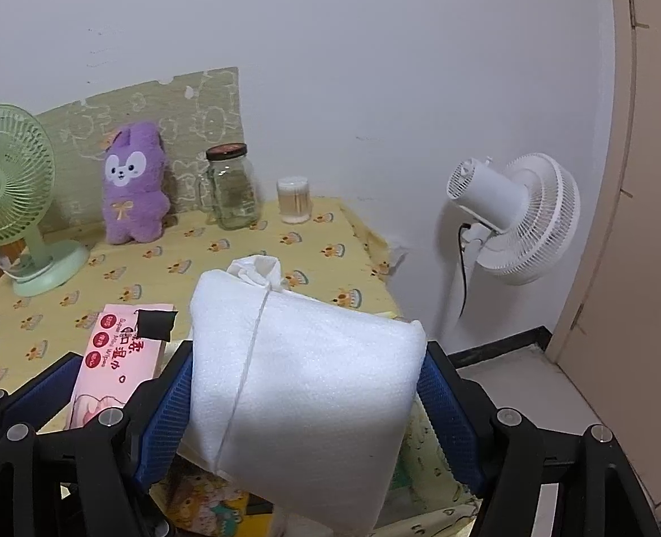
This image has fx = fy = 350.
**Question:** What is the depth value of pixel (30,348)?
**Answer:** 33.0 cm

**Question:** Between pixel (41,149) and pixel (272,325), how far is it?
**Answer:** 50.3 cm

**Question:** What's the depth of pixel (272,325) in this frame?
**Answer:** 10.5 cm

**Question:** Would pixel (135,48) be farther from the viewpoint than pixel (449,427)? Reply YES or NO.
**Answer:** YES

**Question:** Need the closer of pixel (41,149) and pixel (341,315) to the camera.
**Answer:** Pixel (341,315)

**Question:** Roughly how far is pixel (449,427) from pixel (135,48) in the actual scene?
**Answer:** 72.1 cm

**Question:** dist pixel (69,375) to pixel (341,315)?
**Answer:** 12.1 cm

